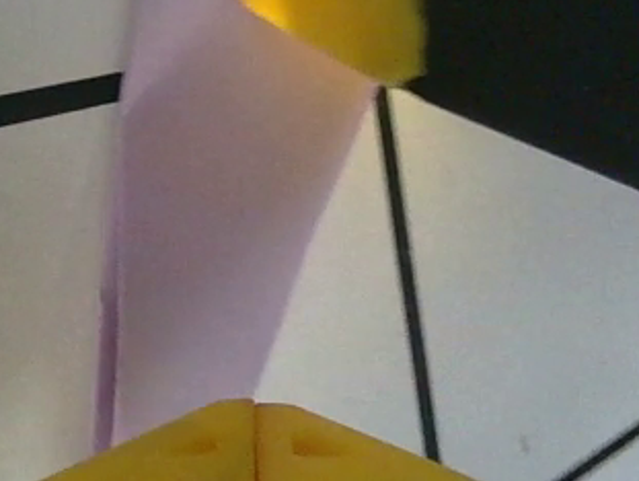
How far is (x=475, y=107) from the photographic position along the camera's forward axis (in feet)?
0.30

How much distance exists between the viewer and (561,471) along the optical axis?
0.18 metres

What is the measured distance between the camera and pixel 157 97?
11.4 cm

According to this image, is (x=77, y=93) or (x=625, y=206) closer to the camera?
(x=77, y=93)

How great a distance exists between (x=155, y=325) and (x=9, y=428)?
0.02 m

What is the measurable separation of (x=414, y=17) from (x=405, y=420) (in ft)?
0.27

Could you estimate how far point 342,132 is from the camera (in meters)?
0.14

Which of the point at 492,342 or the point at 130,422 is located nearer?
the point at 130,422

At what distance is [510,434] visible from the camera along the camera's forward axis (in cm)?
17.2

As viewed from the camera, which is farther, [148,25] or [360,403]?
[360,403]

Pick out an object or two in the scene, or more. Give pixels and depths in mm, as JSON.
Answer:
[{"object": "paper", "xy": [239, 247], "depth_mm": 126}]

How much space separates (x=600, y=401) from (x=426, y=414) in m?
0.05

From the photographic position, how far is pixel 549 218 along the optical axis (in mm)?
172

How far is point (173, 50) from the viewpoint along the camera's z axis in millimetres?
114

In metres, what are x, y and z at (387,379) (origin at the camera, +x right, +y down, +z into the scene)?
(0.012, 0.024, 0.149)

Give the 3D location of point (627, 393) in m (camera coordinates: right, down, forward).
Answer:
(0.069, 0.034, 0.196)

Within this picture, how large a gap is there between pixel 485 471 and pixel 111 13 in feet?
0.37

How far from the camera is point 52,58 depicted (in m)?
0.10
